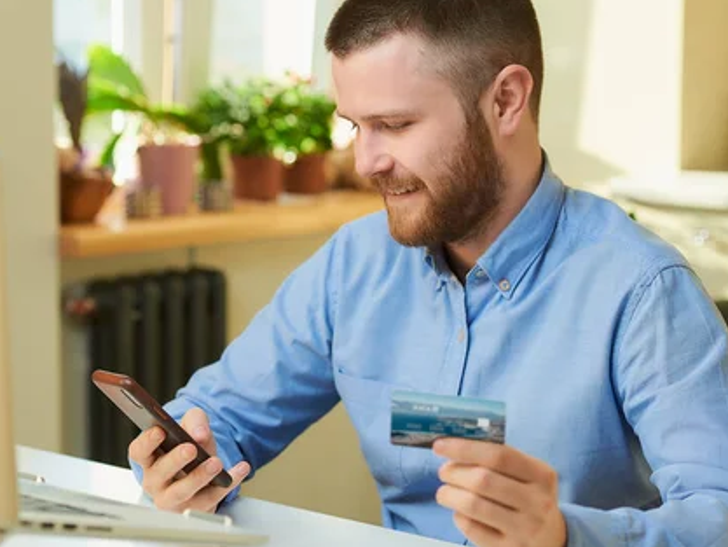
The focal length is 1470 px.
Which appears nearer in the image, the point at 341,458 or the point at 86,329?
the point at 86,329

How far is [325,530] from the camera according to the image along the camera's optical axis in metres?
1.66

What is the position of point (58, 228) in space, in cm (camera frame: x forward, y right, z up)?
(304, -63, 9)

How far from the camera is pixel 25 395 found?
2.96m

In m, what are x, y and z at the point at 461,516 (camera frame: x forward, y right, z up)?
(1.22, 0.08, -0.20)

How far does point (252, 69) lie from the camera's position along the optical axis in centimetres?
404

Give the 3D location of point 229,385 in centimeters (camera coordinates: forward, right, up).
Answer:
(191, -17, -15)

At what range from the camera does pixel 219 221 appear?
340 cm

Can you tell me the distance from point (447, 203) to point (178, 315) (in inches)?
68.3

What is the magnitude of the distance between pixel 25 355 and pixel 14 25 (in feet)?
2.16

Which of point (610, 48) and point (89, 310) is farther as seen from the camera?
point (610, 48)

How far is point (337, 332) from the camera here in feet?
6.07

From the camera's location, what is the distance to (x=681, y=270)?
1.62 metres

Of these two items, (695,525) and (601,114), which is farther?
(601,114)

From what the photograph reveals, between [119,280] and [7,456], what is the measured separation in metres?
2.17

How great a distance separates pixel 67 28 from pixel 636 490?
2.29m

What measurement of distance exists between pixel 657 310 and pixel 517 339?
0.58 feet

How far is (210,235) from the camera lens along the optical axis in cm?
335

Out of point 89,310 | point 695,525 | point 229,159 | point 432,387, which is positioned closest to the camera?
point 695,525

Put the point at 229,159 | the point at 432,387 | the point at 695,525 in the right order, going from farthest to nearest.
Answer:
the point at 229,159, the point at 432,387, the point at 695,525

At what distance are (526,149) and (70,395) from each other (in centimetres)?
171

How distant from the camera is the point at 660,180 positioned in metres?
3.67

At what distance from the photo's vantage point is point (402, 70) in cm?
167
